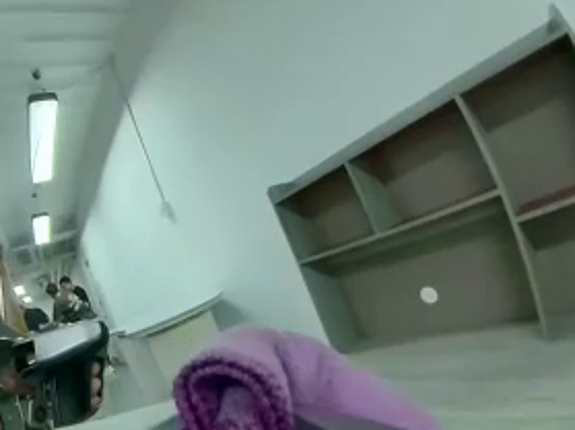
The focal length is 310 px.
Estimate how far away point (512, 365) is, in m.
0.49
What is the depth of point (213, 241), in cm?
158.8
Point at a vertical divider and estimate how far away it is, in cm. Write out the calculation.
Position in the image: (380, 210)
Opposite edges: (357, 165), (388, 228)
Size in the image = sqrt((388 - 357)**2 + (228 - 165)**2) = 70 px
Physical size ~ 18.5 cm
Distance from the camera = focal length * physical size / size in the image = 310 * 18.5 / 70 = 81.9 cm
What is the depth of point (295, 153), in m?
1.05
